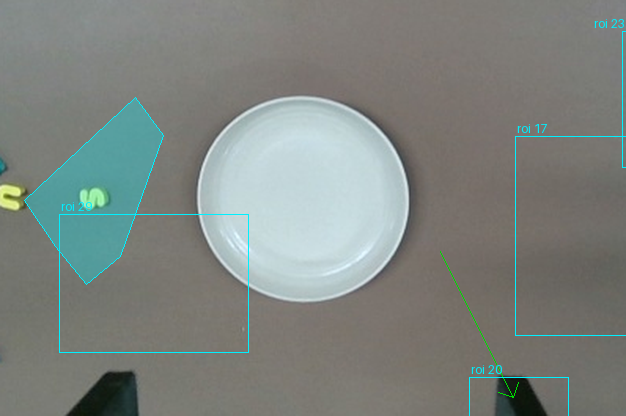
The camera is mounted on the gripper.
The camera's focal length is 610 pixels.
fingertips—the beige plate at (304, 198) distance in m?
0.432
